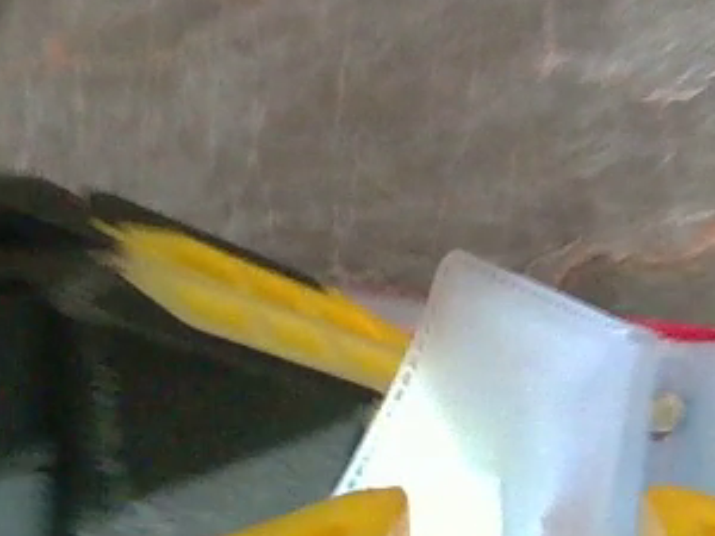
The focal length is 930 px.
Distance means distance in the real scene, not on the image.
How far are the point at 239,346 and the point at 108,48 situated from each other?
169 millimetres

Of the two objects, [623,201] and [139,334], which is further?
[623,201]

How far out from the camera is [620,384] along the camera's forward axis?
0.481 ft

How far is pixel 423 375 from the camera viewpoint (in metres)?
0.130

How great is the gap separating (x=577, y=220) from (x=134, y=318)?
0.093 m

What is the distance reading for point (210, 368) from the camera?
0.108 m

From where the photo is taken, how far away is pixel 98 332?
0.103 metres

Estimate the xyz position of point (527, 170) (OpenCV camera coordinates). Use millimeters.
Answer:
(34, -19, 181)

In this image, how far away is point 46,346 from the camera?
0.351ft

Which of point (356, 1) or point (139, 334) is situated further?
point (356, 1)

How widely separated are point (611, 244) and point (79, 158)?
0.481 feet

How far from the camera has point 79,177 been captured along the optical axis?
0.251 m

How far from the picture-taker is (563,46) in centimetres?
18.3

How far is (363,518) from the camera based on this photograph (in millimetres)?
86

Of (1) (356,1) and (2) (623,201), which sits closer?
(2) (623,201)

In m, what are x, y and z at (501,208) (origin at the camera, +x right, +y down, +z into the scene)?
(0.029, -0.012, 0.182)

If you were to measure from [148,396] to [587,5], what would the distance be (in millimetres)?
122

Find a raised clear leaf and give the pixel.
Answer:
[504,429]
